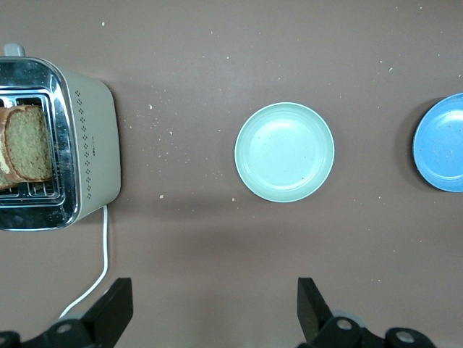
For the jaws to point directly at the brown crust at pixel (10, 172), the camera frame direction is up.
To point right at the toaster at pixel (76, 103), I need to shift 0.222 metres to the left and 0.148 metres up.
With respect to the fingers, the brown crust at pixel (10, 172) is located on the left.
